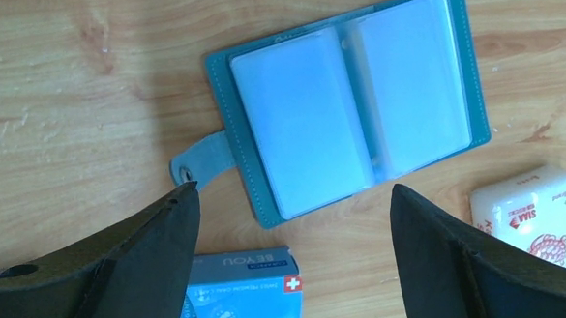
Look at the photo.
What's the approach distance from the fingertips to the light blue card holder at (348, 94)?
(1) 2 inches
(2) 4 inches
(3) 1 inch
2
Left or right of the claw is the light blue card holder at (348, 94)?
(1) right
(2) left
1
